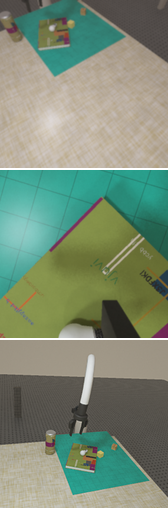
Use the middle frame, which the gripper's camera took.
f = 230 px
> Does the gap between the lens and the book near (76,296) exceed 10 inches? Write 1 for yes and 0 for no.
0
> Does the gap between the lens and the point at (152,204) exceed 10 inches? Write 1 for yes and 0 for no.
0
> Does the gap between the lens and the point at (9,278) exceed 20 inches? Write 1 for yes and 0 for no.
0
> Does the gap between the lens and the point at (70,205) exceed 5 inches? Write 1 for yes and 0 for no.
1
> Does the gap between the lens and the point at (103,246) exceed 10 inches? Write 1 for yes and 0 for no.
0
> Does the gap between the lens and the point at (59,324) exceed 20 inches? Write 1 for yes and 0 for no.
0
